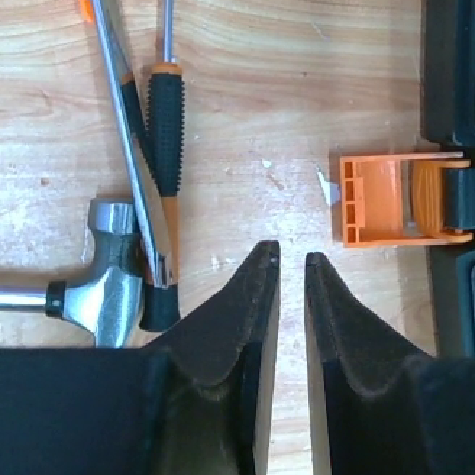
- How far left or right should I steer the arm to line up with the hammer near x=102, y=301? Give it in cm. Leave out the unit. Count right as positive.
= -6.3
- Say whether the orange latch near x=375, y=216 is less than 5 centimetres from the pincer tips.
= no
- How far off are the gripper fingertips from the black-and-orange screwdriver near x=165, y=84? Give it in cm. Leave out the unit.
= 8.3
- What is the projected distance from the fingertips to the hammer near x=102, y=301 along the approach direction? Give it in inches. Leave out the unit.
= 0.4
